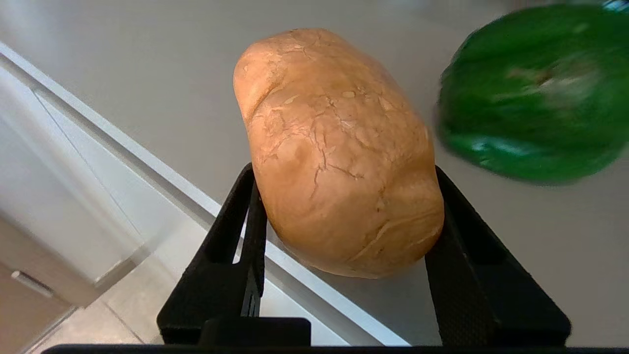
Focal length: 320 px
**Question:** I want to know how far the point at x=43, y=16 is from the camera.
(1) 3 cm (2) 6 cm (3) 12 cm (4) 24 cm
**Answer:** (4) 24 cm

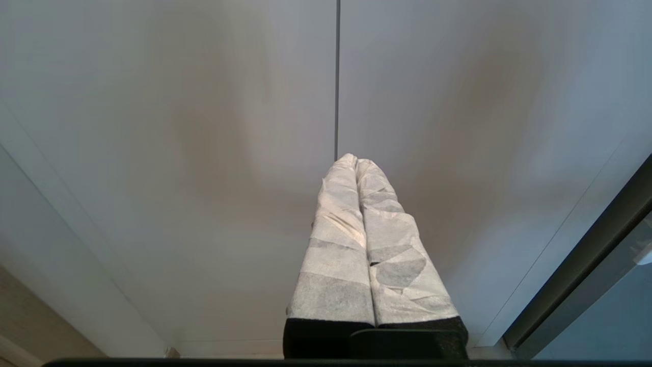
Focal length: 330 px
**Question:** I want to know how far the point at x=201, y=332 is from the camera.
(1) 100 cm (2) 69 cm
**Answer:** (1) 100 cm

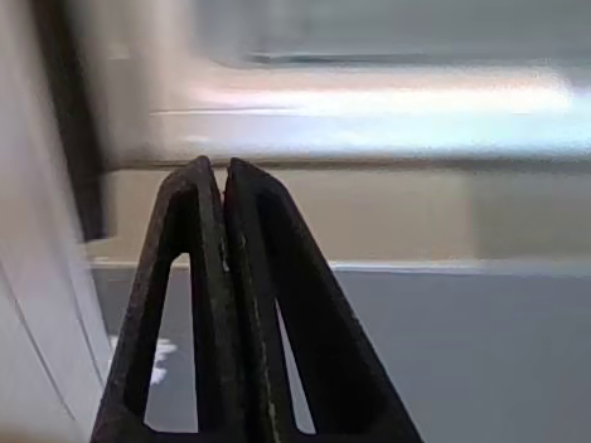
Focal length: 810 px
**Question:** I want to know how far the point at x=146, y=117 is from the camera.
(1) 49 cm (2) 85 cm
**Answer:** (1) 49 cm

